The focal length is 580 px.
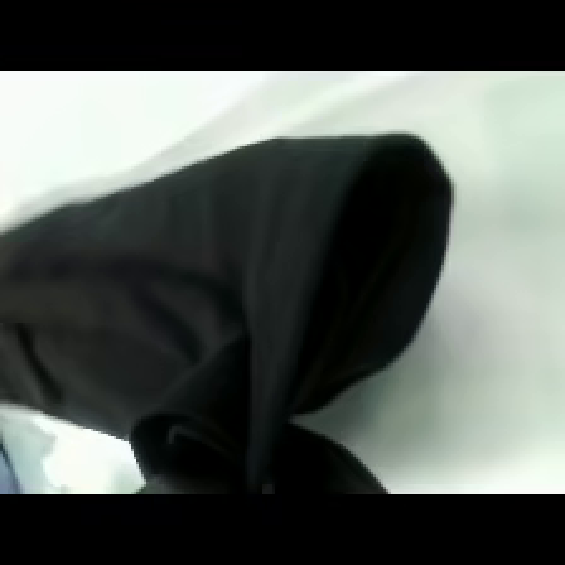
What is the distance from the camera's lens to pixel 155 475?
5.50 inches

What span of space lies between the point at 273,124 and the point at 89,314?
0.632 feet

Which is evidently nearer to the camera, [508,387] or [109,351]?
[508,387]

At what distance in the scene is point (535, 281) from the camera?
17.6 centimetres

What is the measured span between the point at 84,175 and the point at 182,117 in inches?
4.74

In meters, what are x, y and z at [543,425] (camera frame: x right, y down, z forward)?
(0.098, 0.037, 0.191)

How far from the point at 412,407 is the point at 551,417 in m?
0.05

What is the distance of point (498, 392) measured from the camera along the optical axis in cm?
20.0

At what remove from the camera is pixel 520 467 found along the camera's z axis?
0.20 meters

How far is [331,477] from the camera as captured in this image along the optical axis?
13.8cm

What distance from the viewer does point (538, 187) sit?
0.541ft

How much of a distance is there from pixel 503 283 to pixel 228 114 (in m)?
0.14

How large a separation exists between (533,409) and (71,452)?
1.593 ft

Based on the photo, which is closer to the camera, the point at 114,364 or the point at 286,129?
the point at 286,129

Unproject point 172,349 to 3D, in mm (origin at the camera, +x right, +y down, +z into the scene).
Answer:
(-40, 20, 319)

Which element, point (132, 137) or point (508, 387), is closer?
point (508, 387)

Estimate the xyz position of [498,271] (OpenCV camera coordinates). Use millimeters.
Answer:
(80, -14, 183)

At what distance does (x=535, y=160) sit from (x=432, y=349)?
7.7 cm

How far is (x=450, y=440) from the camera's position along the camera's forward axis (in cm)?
22.2

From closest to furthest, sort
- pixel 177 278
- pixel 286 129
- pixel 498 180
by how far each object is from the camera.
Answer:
pixel 498 180 < pixel 286 129 < pixel 177 278

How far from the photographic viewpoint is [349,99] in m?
0.21

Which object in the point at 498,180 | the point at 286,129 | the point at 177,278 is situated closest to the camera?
the point at 498,180

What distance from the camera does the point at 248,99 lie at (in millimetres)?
245
